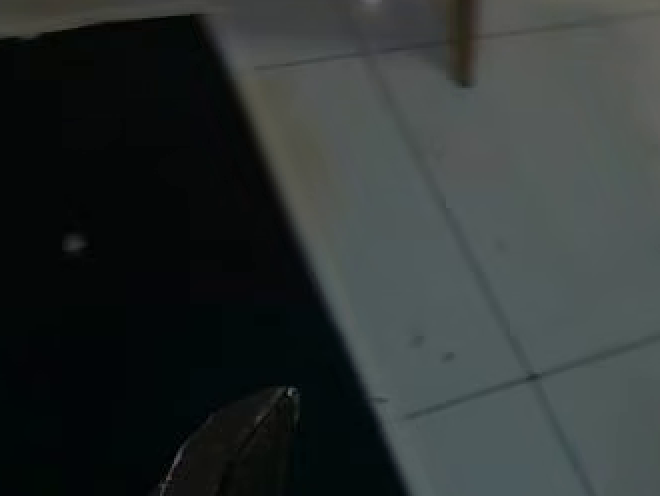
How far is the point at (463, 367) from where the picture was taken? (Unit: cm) 89.1 centimeters
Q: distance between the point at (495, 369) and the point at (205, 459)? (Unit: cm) 83.4 centimeters
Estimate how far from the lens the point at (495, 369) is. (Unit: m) 0.892 meters
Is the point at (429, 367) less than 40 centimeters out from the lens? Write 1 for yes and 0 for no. 0
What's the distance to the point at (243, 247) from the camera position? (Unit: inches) 38.1 inches
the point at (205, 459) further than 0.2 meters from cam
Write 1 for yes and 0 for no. 0
